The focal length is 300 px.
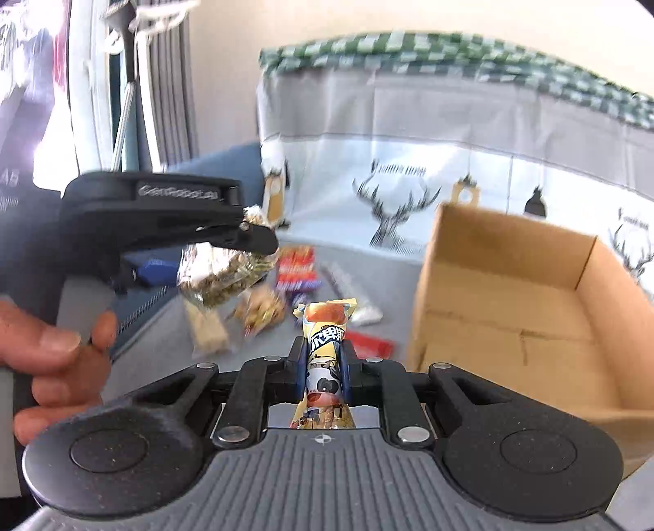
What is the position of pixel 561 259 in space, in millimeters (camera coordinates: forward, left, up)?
(377, -379, 24)

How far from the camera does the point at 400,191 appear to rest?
24.35 inches

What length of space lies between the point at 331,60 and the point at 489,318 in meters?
0.621

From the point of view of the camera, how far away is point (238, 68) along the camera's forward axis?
32.11 inches

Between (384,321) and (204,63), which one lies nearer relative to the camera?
(384,321)

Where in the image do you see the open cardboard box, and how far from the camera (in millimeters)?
[531,294], 392 millimeters

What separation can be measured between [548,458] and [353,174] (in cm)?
66.9

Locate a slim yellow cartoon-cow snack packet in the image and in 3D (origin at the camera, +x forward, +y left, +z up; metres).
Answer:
(325, 360), at (0.117, -0.001, -0.034)

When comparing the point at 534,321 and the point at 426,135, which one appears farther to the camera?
the point at 426,135

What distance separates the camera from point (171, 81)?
793 mm

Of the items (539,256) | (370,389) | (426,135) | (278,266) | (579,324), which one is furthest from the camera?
(426,135)

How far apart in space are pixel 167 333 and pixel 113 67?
90.0cm

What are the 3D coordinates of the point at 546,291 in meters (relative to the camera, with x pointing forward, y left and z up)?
(0.396, -0.358, -0.027)

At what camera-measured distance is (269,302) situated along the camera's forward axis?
0.379 m

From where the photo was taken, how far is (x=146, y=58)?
0.575 meters

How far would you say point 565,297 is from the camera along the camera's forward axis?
37.7cm

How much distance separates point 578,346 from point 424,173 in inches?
17.90

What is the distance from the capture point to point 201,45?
31.35 inches

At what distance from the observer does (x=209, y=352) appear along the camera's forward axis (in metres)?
0.349
